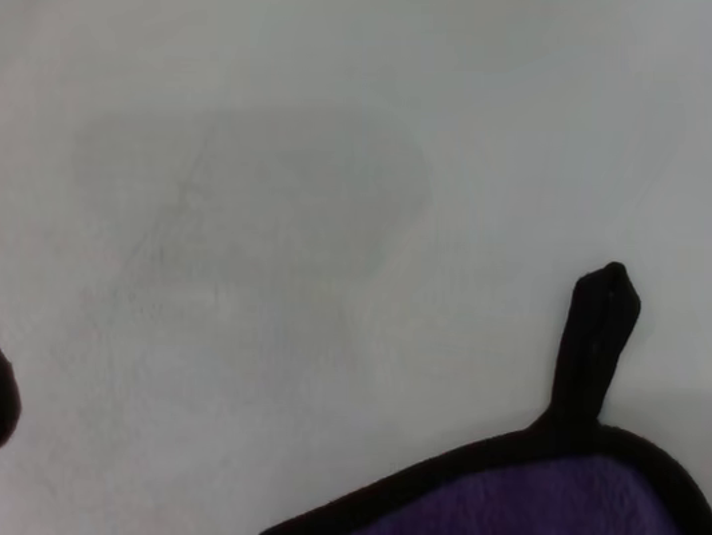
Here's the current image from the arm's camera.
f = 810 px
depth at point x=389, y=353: 28 centimeters
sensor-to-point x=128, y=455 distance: 26 centimeters
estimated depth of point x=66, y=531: 25 centimeters
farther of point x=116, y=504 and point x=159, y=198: point x=159, y=198
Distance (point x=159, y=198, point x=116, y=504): 11 centimeters
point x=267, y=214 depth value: 29 centimeters
